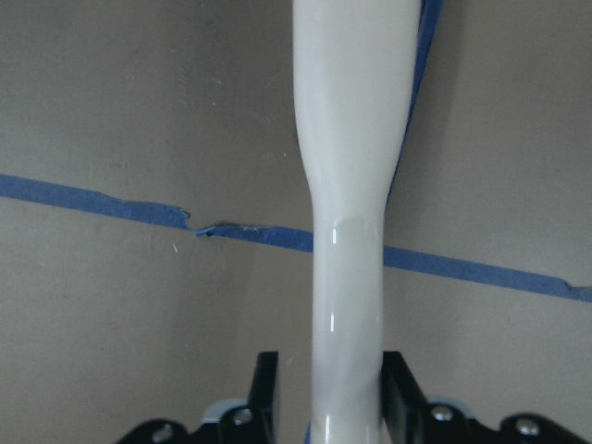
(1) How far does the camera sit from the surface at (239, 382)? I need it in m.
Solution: 0.219 m
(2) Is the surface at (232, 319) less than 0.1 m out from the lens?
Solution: no
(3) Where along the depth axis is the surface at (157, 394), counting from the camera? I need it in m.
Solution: 0.218 m
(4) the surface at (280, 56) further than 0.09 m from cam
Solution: yes
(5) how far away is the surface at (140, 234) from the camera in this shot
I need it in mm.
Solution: 195 mm
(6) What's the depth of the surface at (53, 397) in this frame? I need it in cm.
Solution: 21.5 cm
